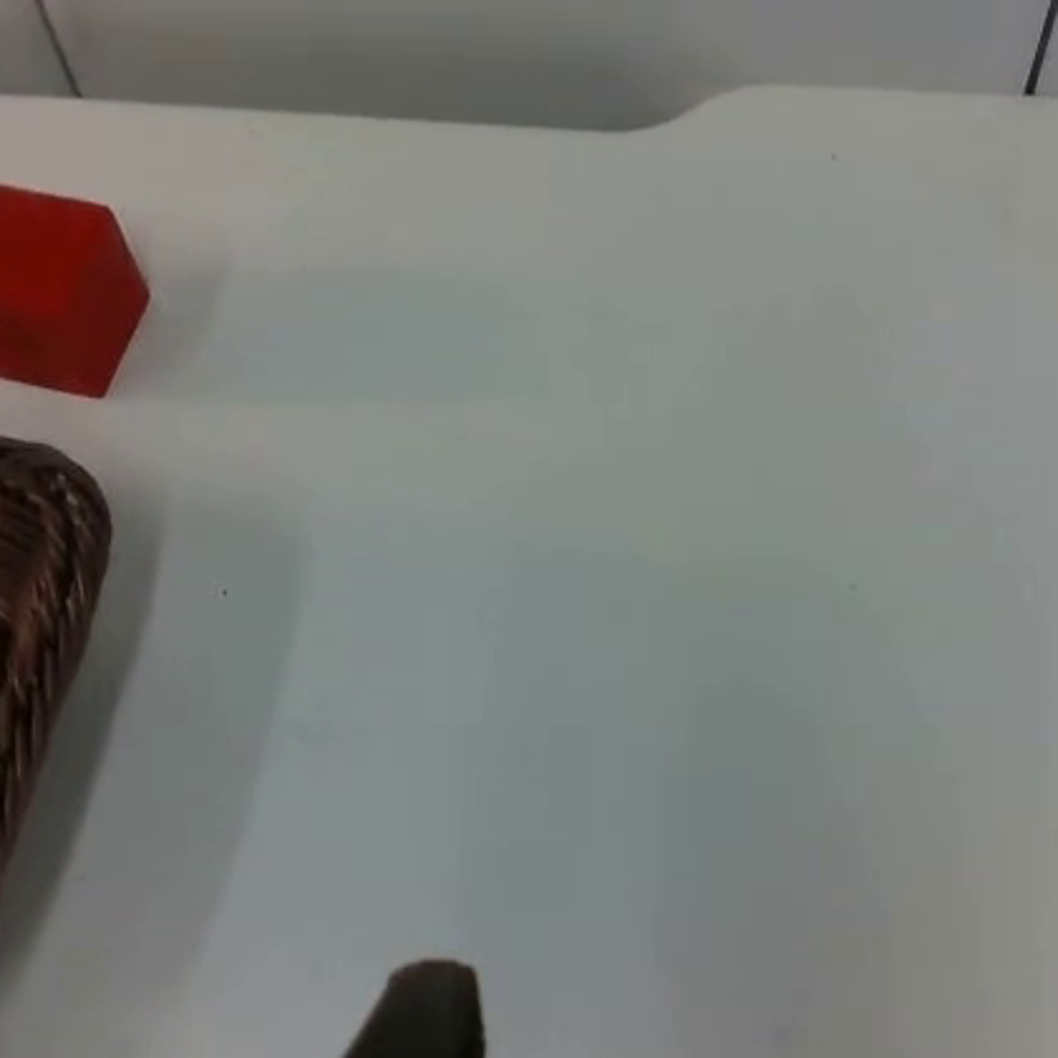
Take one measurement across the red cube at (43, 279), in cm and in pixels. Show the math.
Real size: about 6.7 cm
Opposite edges: (20, 381), (62, 197)
Size in pixels = sqrt((62 - 20)^2 + (381 - 197)^2) = 189 px
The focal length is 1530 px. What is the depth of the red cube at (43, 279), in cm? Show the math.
Distance = focal length * real size / size in pixels = 1530 * 6.7 / 189 = 54.2 cm
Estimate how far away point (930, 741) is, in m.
0.485
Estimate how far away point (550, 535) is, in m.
0.526
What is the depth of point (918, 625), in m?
0.503
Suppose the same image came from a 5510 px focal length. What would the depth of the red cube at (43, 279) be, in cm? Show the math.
Distance = focal length * real size / size in pixels = 5510 * 6.7 / 189 = 195.3 cm
